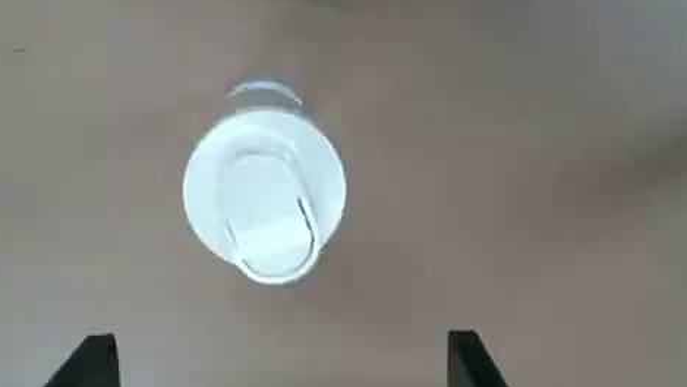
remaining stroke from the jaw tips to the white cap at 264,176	2.0 cm.
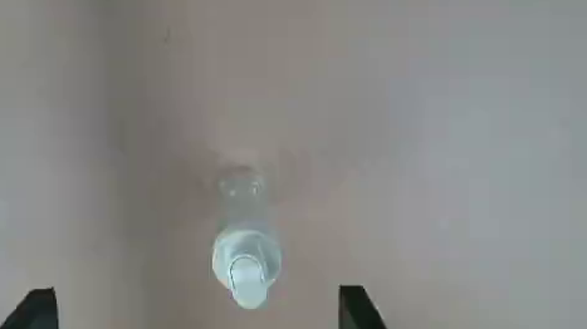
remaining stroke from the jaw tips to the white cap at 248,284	22.9 cm.
